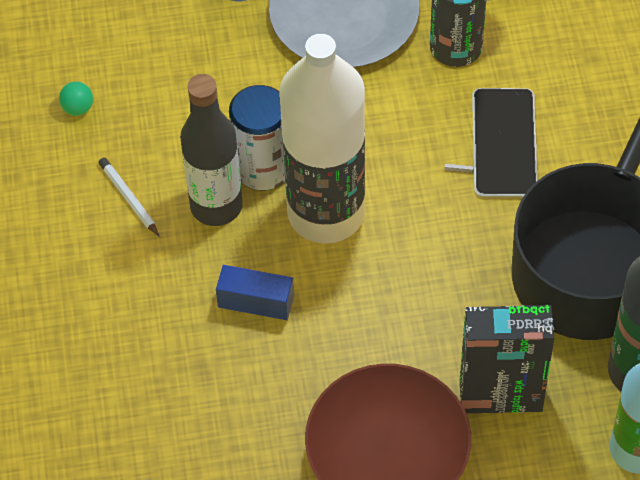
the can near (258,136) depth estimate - 2.24 m
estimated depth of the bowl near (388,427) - 2.18 m
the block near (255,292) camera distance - 2.22 m
